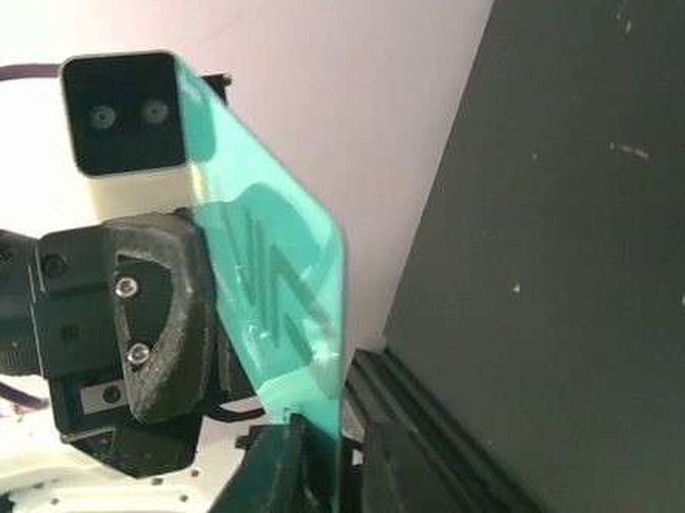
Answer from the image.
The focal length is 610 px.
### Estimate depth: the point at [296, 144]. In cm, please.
Roughly 72.6 centimeters.

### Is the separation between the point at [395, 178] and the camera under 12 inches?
No

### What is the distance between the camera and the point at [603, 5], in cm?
46.0 centimeters, roughly.

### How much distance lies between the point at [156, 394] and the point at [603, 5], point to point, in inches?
Looks like 17.6 inches.

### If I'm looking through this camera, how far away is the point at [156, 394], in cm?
About 16.5 centimeters.

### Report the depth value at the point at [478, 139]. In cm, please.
About 60.9 centimeters.

